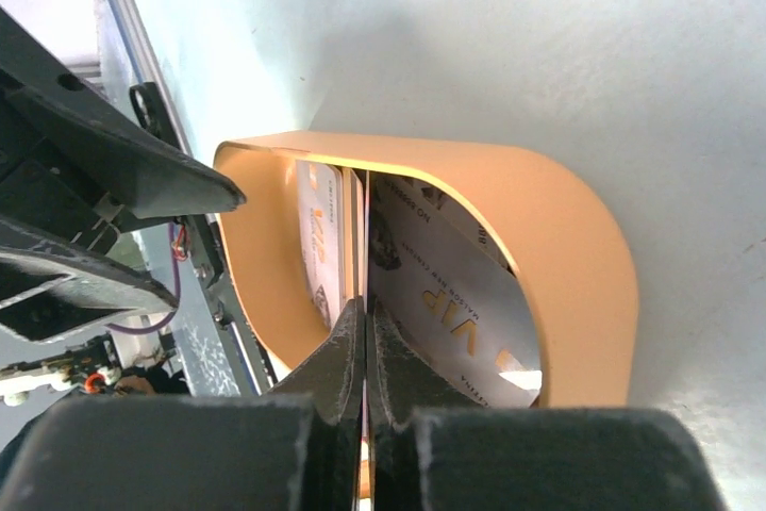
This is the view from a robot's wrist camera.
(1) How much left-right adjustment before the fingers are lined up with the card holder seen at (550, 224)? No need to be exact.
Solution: 38 mm right.
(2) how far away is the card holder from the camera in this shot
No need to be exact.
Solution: 92 mm.
